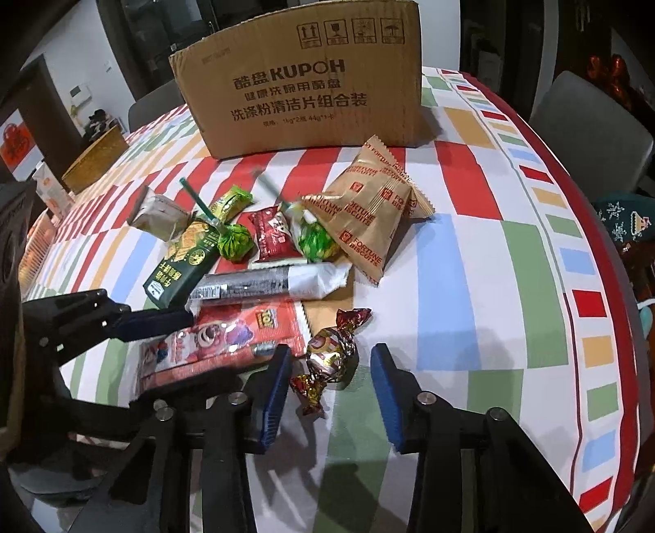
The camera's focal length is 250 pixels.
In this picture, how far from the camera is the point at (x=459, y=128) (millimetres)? about 229 millimetres
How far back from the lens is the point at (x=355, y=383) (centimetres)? about 12.0 centimetres
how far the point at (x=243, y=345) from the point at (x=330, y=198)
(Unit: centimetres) about 9.2 centimetres
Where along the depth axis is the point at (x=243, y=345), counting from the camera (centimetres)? about 12.9 centimetres
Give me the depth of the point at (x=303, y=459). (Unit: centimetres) about 10.2 centimetres
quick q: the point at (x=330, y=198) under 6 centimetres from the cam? nope
